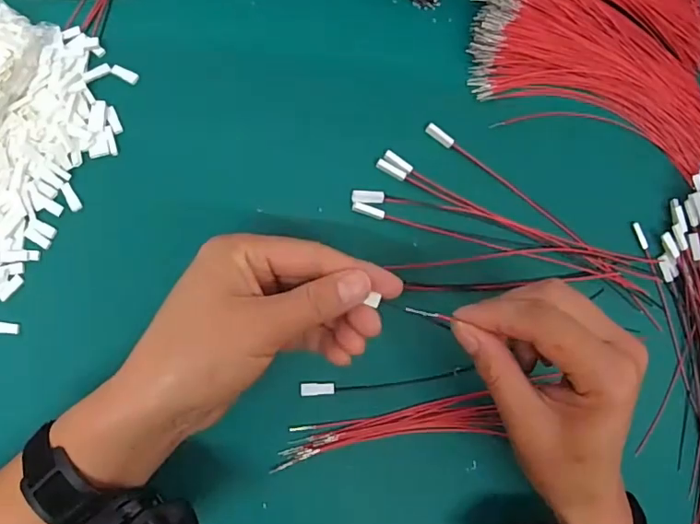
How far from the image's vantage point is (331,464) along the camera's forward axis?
0.33 metres

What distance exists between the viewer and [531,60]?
15.04 inches

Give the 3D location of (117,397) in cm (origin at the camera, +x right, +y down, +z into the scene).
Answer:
(-10.1, 6.0, 23.0)

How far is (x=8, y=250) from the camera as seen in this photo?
0.31 metres

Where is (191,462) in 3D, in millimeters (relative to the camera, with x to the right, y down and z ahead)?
(-93, 121, 317)

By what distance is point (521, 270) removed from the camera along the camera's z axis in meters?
0.37

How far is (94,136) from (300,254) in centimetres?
16.9

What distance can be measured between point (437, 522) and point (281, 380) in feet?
0.45

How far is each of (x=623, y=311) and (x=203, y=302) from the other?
0.29m

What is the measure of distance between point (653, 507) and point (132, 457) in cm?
37.3

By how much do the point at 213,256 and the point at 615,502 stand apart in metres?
0.24

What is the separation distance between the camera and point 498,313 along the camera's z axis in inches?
9.87

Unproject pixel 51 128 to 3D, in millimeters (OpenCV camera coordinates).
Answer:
(-184, -90, 319)

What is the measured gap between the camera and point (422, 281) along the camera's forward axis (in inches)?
13.97

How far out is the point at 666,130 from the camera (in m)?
0.40

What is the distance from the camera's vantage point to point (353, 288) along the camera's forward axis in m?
0.26

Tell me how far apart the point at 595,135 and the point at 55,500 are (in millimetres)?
420

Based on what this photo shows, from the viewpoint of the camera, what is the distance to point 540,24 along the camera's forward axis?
14.68 inches
